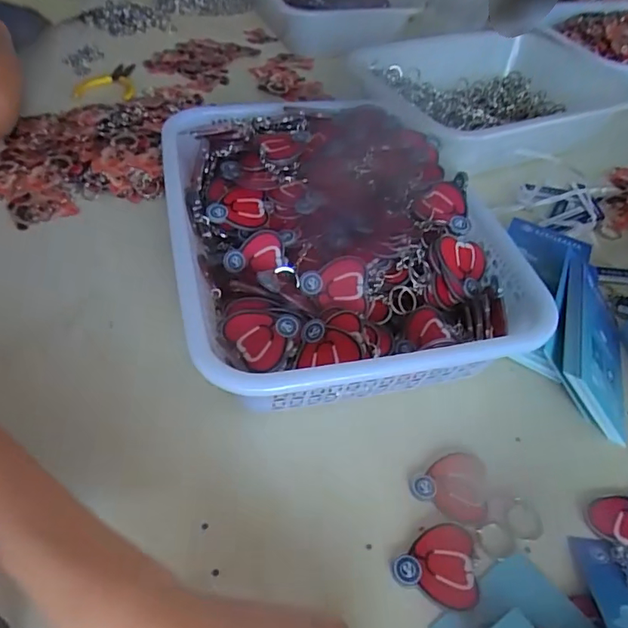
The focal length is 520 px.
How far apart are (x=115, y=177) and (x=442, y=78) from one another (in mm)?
551

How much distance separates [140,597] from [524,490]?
0.267 m

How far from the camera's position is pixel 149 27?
34.90 inches

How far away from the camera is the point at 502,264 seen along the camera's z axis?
0.438 meters

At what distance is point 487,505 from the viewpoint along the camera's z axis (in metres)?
0.358

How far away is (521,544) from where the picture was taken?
342 millimetres

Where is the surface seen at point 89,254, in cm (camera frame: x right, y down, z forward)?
(-22.2, -5.9, 51.7)

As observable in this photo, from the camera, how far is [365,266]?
0.422 m

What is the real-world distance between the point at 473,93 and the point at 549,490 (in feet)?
2.027

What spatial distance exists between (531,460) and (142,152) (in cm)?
48.7

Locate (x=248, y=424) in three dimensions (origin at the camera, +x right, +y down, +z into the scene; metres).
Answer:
(-0.048, 0.081, 0.382)

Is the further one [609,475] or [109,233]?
[109,233]

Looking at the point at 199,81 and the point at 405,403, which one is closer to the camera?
the point at 405,403

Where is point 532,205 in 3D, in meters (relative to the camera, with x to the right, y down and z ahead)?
(0.252, -0.125, 0.603)

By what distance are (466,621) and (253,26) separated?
941 mm

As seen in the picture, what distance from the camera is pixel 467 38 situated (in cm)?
77.7

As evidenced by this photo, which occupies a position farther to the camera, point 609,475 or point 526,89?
point 526,89

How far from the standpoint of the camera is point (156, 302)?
47.2cm

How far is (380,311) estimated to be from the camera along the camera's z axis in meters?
0.418

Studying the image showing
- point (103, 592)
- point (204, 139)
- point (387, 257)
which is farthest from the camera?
point (204, 139)

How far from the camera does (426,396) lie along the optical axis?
1.351ft

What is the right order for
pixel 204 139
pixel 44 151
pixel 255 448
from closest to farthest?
1. pixel 255 448
2. pixel 204 139
3. pixel 44 151

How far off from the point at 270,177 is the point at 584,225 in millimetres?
359
